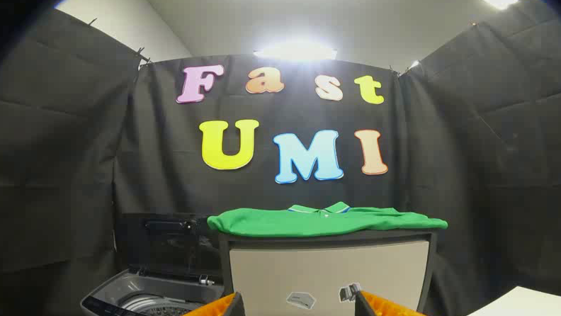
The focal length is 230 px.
Depth of the grey top-loading washing machine at 156,300 from the viewer in mm? Answer in a sentence. -> From the viewpoint of this photo, the grey top-loading washing machine at 156,300 is 535 millimetres away.
How far off is pixel 224,164 from whoever took this picture in mm? Answer in a sentence. -> Along the camera's viewing axis, pixel 224,164 is 1206 millimetres out.
Does pixel 333,43 lie farther from the camera than pixel 488,142? (Y/N) -> Y
Tell me the distance between the camera and pixel 355,232. (in mm) Answer in a sentence. -> Measured from the camera, pixel 355,232 is 329 millimetres away.
Between pixel 355,232 and the grey top-loading washing machine at 156,300, what's the distance in mm? Answer in a sentence. -> From pixel 355,232 to the grey top-loading washing machine at 156,300 it is 690 millimetres.
Determine whether pixel 167,221 or pixel 464,120 is closer to the camera. Answer in a sentence. -> Between pixel 167,221 and pixel 464,120, the one that comes first in depth is pixel 167,221.
Estimate the true distance between pixel 488,142 and pixel 422,70. (in mm) Answer in a sentence. -> From pixel 488,142 to pixel 422,70 it is 696 millimetres.
Tell me the distance between the camera and pixel 422,70. (in mm) Answer in a sentence. -> The estimated depth of pixel 422,70 from the camera is 1112 millimetres.
